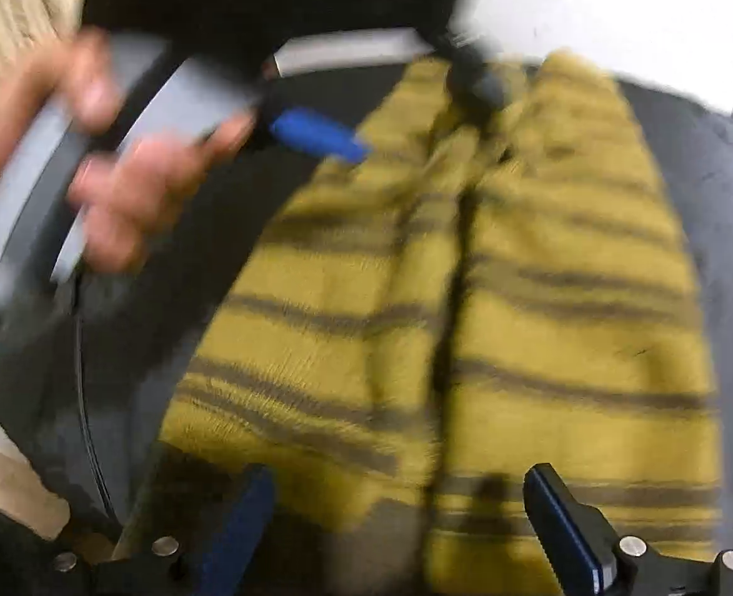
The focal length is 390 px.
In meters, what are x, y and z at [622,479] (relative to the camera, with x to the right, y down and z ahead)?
(0.095, 0.065, 0.108)

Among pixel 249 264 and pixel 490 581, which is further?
pixel 249 264

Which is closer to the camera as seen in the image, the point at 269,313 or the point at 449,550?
the point at 449,550

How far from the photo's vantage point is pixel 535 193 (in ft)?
0.649

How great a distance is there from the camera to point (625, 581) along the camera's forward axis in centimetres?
5.0

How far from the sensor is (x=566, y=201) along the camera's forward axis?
19.1 cm

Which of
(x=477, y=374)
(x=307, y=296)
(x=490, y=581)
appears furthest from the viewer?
(x=307, y=296)

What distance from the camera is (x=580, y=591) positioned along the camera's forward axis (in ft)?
0.185

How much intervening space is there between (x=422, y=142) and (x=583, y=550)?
0.888 feet

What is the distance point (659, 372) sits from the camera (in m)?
0.126

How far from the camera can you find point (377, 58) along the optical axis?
0.461m

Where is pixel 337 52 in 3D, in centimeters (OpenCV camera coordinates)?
(-5.1, -38.0, 50.5)

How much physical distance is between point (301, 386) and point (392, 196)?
12.8cm

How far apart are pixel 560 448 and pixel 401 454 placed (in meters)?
0.062

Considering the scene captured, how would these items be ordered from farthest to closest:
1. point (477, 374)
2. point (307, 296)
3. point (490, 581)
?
1. point (307, 296)
2. point (477, 374)
3. point (490, 581)

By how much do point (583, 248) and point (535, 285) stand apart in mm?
37

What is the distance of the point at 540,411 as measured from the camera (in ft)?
0.431

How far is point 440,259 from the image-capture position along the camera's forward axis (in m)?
0.180

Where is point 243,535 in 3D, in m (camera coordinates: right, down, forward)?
(-0.034, 0.061, 0.084)

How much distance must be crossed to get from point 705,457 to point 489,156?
20.4cm

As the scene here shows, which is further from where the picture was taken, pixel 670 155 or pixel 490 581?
pixel 670 155

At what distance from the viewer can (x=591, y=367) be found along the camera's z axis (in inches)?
5.39

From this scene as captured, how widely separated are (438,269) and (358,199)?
0.278 ft
